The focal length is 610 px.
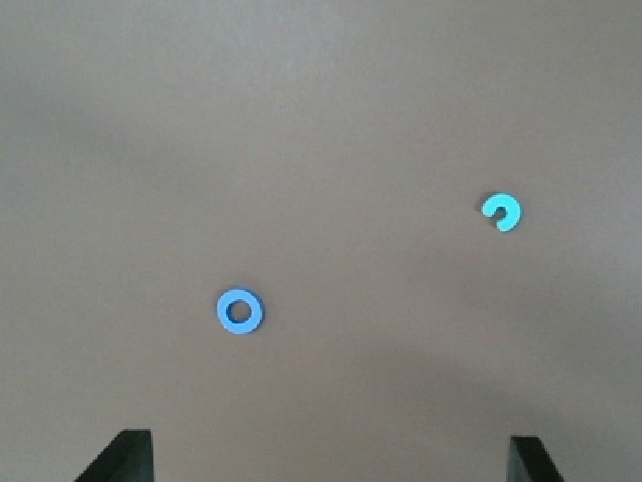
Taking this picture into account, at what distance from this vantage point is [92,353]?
0.463 metres

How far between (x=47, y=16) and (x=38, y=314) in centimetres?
21.3

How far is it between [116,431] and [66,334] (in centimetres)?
8.2

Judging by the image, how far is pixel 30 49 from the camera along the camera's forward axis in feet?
1.417

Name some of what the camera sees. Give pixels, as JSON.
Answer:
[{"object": "loose blue ring letter", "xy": [240, 311]}]

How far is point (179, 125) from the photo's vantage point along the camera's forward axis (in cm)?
42.5

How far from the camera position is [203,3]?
0.410 metres

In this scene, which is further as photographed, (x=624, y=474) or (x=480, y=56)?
(x=624, y=474)

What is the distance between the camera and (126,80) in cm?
42.6

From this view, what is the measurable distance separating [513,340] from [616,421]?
96 millimetres

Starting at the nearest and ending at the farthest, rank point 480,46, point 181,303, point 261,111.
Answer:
point 480,46 < point 261,111 < point 181,303

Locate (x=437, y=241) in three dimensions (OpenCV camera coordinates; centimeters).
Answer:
(8.1, 0.0, 41.3)

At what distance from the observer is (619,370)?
40.9 centimetres

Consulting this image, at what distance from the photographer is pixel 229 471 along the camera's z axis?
1.521ft

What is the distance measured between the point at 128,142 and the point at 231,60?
93 millimetres

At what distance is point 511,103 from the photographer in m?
0.391

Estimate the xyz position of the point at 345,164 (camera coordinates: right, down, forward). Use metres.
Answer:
(0.017, -0.052, 0.413)

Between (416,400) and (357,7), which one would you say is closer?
(357,7)
